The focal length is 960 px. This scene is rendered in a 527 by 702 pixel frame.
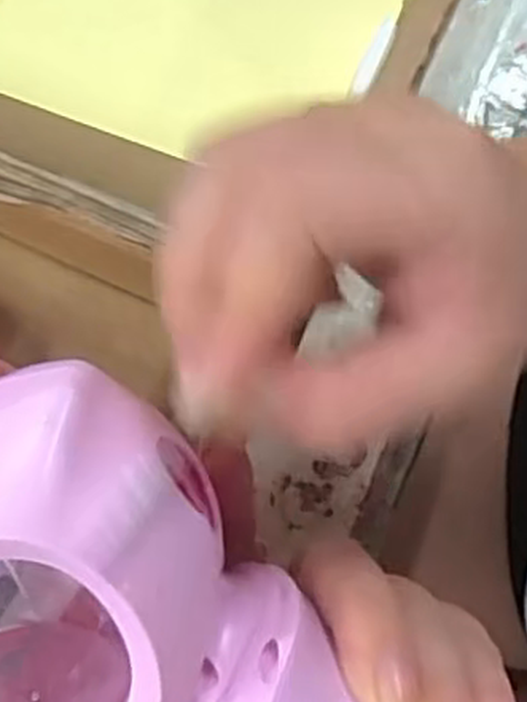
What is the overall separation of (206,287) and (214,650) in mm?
82

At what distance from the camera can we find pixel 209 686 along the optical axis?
0.210 meters

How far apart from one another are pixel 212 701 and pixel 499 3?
28.9 cm

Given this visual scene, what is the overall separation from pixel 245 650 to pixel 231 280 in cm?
8.3

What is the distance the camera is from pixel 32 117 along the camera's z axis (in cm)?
35.4

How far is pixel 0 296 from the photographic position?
1.106 ft

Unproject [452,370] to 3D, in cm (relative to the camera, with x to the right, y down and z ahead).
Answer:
(3.8, 0.4, 19.8)

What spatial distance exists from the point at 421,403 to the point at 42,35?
23.7cm

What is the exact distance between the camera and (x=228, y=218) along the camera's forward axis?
178 millimetres

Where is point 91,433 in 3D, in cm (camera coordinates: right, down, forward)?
(-3.3, 1.6, 18.5)

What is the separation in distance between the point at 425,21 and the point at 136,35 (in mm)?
113

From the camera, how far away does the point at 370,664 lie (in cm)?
21.9

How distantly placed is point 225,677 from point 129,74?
23.0 centimetres

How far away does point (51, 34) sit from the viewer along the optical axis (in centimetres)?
35.6

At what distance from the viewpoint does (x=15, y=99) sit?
0.354 metres

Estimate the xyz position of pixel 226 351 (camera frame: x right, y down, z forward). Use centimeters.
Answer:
(-0.7, 0.0, 18.4)

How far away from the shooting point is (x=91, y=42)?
1.166 ft

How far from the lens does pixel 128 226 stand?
0.290 metres
